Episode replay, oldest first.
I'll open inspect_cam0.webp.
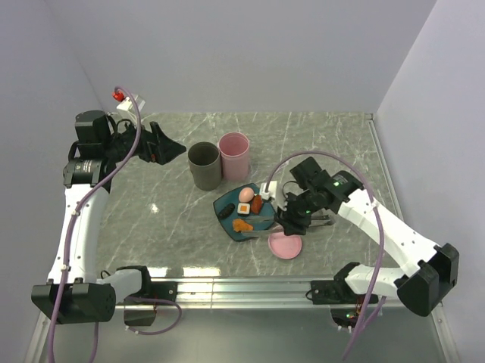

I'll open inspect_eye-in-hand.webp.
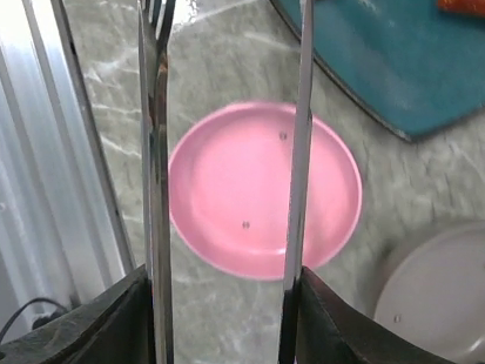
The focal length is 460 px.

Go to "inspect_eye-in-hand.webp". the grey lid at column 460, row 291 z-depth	11 in
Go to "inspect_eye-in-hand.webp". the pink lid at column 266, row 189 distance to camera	11 in
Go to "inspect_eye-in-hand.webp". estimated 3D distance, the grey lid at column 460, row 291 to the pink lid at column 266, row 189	6 in
